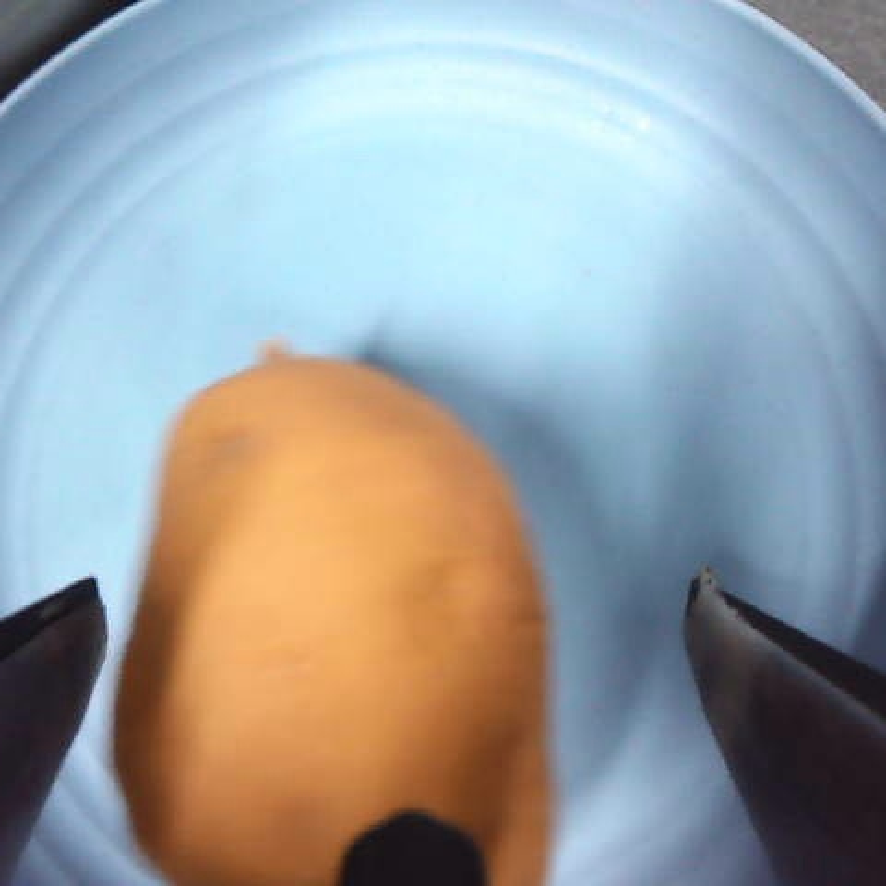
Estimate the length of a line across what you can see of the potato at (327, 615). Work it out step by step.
Actual span ~ 5.6 cm
Edge pixels: (135, 615), (545, 615)
Apparent span = 545 - 135 = 410 px
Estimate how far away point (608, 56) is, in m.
0.158
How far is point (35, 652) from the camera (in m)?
0.107
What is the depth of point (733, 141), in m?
0.153
